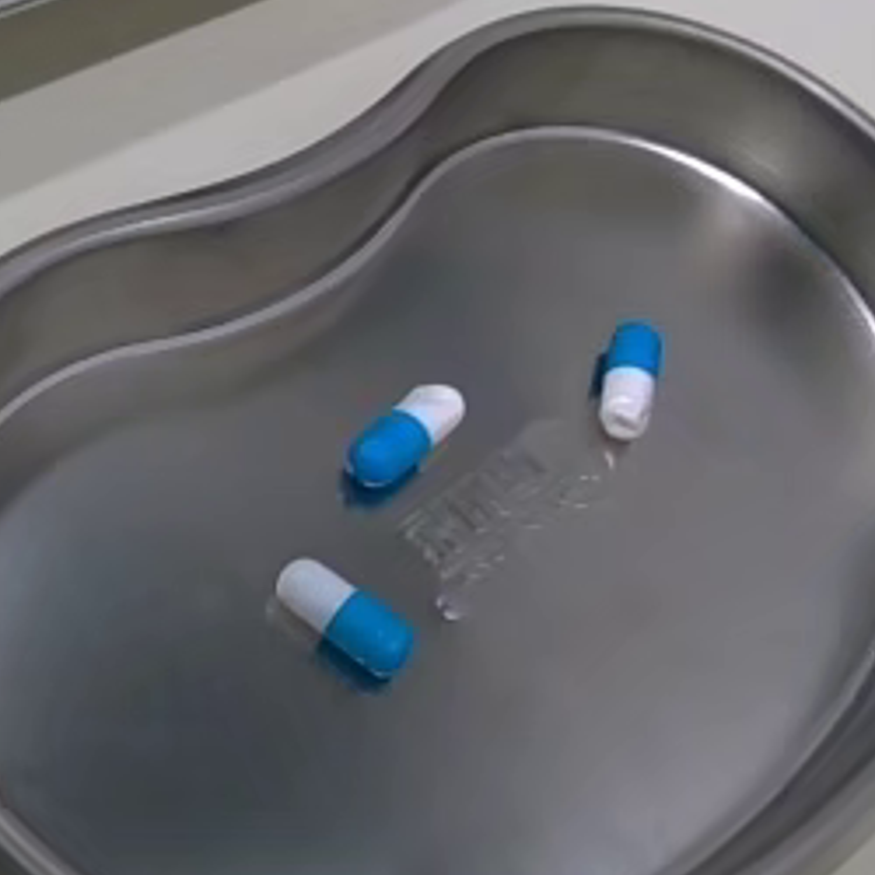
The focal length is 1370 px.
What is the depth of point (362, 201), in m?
0.195
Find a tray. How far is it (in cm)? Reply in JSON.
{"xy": [628, 740], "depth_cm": 18.1}
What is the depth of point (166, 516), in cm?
18.0
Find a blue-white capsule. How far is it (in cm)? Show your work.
Position in the image: (355, 624)
Edges: (280, 573), (404, 659)
Apparent size = sqrt((404 - 280)^2 + (659 - 573)^2) = 151 px
Actual size: about 1.9 cm
Distance = focal length * actual size / apparent size = 1370 * 1.9 / 151 = 17.2 cm
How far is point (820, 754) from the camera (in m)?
0.181
